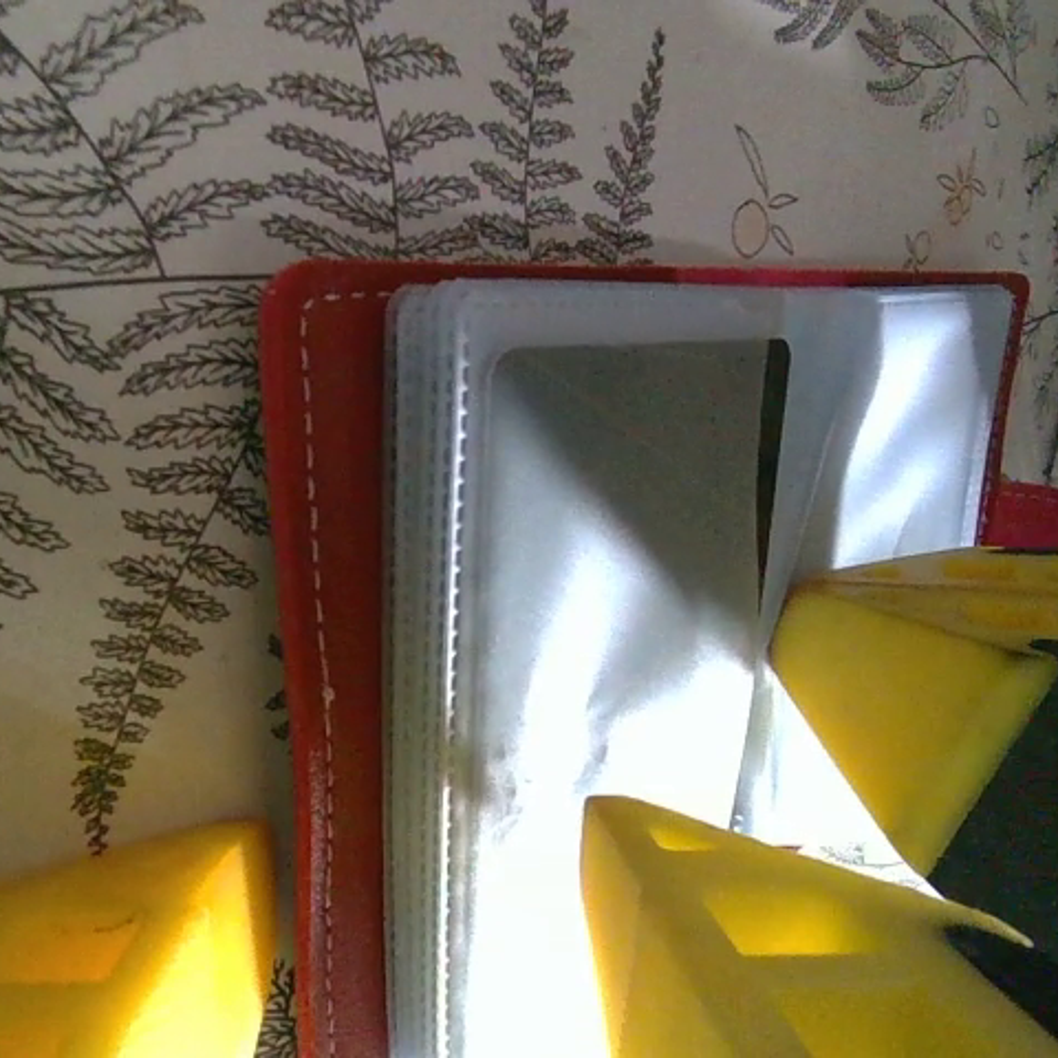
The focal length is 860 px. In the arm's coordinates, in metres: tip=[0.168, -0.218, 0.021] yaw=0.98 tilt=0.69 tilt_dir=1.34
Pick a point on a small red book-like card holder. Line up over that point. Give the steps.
Small red book-like card holder: pixel (322, 309)
Going straight down, the gripper lands at: (423, 844)
Offset right in the picture ≈ -0.008 m
Offset up in the picture ≈ 0.056 m
Picture right, in the arm's axes = (cos(yaw), sin(yaw)) = (cos(0.98), sin(0.98)) = (0.557, 0.830)
Picture up, in the arm's axes = (-sin(yaw), cos(yaw)) = (-0.830, 0.557)
Move = offset right * picture right + offset up * picture up = -0.008 * (0.557, 0.830) + 0.056 * (-0.830, 0.557) = (-0.051, 0.025) m
Goal = tip + move = (0.168, -0.218) + (-0.051, 0.025) = (0.117, -0.193) m
Distance to move = sqrt((-0.051)^2 + 0.025^2) = 0.057 m
Lined up before the move (within 0.02 m)? 0.057 >= 0.02, so no
